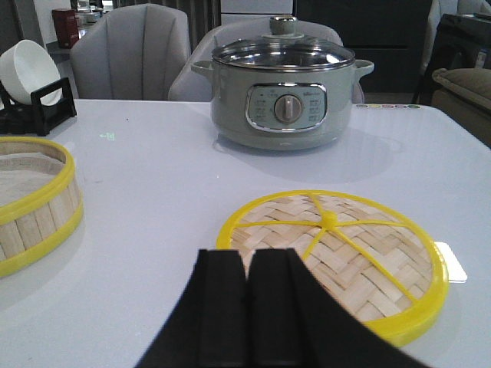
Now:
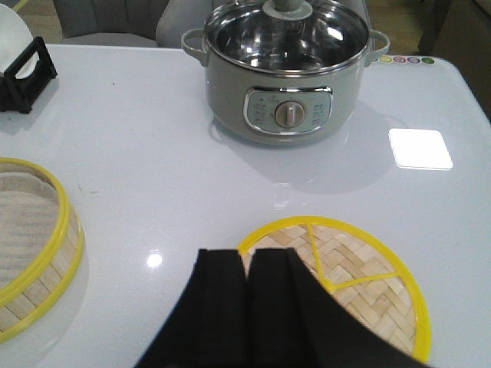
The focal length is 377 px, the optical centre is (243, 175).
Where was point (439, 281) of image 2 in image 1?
[453, 242]
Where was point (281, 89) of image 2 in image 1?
[280, 83]
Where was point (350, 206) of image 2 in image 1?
[353, 191]
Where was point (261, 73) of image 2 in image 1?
[261, 70]
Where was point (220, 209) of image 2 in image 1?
[222, 193]
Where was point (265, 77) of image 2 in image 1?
[264, 73]
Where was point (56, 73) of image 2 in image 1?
[75, 113]
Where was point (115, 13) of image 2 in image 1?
hidden
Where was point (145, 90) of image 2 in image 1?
[155, 124]
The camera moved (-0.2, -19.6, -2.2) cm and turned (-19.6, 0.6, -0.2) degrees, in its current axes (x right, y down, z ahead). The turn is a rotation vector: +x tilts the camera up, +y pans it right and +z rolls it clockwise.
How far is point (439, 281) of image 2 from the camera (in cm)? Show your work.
In image 1: (453, 242)
Lens distortion: small
With the camera's turn undone = (453, 242) rotated by (19.6, -0.6, 0.2) degrees = (447, 112)
Disparity in y = 112 − 281 = -169 px
Pixels from centre = 112 − 175 = -63 px
Depth = (focal length × move down − pixels from centre × move ahead) / disparity = (377 × (-19.6) − (-63) × (-2.2)) / (-169) = (-7389.2 − 138.6) / (-169) = -7527.8 / (-169) = 44.5 cm
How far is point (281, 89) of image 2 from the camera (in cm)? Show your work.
In image 1: (280, 83)
Lens distortion: small
With the camera's turn undone = (280, 83) rotated by (19.6, -0.6, 0.2) degrees = (282, -72)
Disparity in y = -72 − 89 = -161 px
Pixels from centre = -72 − 175 = -247 px
Depth = (focal length × move down − pixels from centre × move ahead) / disparity = (377 × (-19.6) − (-247) × (-2.2)) / (-161) = (-7389.2 − 543.4) / (-161) = -7932.6 / (-161) = 49.3 cm
